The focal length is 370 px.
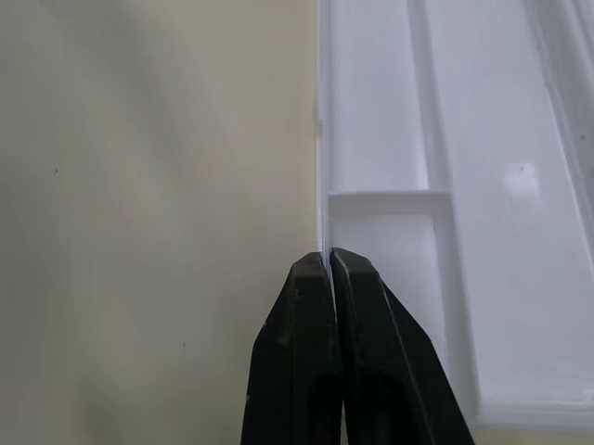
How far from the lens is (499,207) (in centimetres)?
11.1

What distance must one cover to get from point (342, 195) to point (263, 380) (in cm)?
6.7

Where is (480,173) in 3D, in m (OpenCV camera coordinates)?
(0.059, -0.015, 0.115)

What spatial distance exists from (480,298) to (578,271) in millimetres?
31

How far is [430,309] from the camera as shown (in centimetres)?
10.2

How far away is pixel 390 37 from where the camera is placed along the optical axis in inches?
5.25

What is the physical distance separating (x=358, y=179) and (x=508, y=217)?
0.046 metres

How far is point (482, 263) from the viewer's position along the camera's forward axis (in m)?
0.105

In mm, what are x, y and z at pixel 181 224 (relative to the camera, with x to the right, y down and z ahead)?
(-34, 1, 112)

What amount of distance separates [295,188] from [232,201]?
21mm

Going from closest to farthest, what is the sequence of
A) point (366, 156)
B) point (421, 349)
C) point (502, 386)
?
point (421, 349) → point (502, 386) → point (366, 156)

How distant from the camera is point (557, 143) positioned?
0.117 meters

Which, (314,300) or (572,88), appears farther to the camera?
(572,88)

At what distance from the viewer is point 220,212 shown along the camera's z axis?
115mm

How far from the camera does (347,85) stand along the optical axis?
0.419 feet

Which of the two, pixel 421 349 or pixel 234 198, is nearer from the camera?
pixel 421 349

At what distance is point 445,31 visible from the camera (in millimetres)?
134

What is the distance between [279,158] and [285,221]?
22mm

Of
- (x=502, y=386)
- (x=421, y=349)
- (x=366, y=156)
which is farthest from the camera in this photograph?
(x=366, y=156)

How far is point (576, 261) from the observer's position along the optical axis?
0.347 feet

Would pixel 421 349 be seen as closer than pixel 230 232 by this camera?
Yes

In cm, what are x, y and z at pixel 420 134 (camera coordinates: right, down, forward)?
(4.2, -2.9, 12.1)
